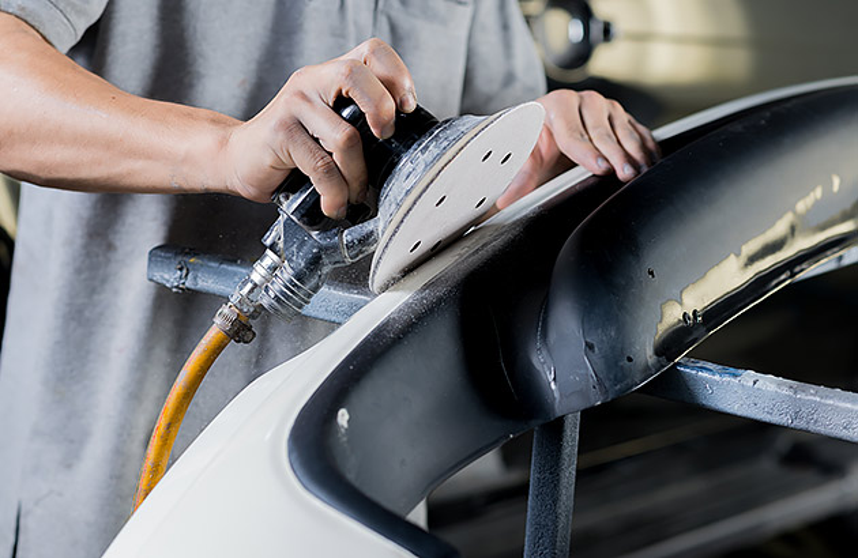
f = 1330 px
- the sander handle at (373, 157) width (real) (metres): 0.070
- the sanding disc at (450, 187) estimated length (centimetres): 14.7
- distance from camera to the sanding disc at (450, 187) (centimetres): 79.4
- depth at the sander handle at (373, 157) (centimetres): 81.3
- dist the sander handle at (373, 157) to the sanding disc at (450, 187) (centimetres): 5.4
